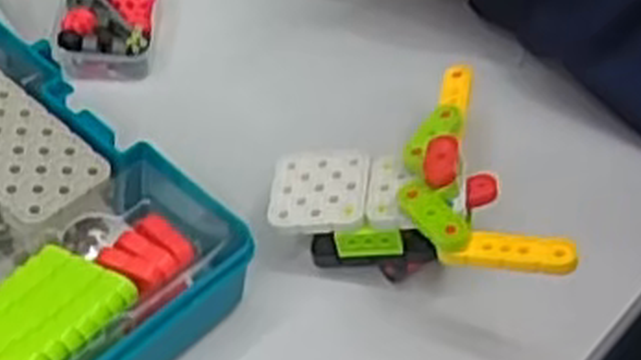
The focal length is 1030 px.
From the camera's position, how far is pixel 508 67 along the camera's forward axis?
1.601ft

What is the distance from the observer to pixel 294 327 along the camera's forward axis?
0.390 metres

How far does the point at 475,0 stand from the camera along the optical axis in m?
0.491

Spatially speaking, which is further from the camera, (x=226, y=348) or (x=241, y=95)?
(x=241, y=95)

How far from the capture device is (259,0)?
0.515m

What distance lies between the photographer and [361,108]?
47.6cm

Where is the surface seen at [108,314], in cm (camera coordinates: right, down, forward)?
(-6.9, 4.4, 33.8)

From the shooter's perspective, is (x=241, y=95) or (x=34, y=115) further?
(x=241, y=95)

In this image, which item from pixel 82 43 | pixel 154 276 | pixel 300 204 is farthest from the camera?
pixel 82 43

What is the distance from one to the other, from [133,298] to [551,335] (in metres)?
0.161

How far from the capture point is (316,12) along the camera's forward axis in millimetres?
516

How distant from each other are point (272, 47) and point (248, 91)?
34mm

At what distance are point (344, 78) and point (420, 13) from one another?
0.199 ft

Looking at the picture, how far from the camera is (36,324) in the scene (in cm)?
33.4

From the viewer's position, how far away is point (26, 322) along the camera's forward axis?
334 mm

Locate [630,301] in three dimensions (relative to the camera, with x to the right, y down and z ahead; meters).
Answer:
(0.125, 0.049, 0.411)

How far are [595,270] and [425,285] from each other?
7.4 centimetres

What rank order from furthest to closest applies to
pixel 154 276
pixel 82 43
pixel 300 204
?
pixel 82 43 → pixel 300 204 → pixel 154 276

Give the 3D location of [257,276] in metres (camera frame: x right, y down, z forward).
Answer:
(-0.024, 0.037, 0.399)

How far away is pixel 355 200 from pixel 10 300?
12.9cm

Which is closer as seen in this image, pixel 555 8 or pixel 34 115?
pixel 34 115

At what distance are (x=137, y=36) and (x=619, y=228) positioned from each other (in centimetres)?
22.9

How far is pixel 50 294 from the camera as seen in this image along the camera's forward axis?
0.342 m
